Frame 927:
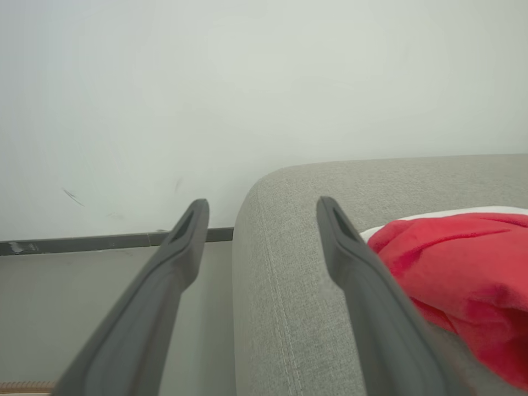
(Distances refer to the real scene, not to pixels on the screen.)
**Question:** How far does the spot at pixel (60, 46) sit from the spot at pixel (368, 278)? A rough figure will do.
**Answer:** The distance is about 689 mm.

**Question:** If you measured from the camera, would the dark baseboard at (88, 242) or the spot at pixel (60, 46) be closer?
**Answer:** The spot at pixel (60, 46), it seems.

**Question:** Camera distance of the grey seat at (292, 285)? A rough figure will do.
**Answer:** Approximately 243 mm.

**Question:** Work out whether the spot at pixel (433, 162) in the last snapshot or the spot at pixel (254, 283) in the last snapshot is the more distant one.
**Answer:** Looks like the spot at pixel (433, 162) in the last snapshot.

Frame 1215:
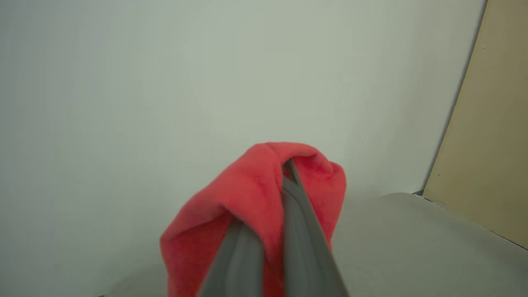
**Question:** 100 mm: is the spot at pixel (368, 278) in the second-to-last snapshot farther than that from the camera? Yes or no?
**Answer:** No

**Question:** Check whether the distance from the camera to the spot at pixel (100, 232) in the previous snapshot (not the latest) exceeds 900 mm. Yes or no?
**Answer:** No

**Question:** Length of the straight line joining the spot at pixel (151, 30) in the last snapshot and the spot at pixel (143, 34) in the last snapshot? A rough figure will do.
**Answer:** Looks like 15 mm.

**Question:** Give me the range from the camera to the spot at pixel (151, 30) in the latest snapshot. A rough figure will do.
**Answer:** I'd estimate 327 mm.

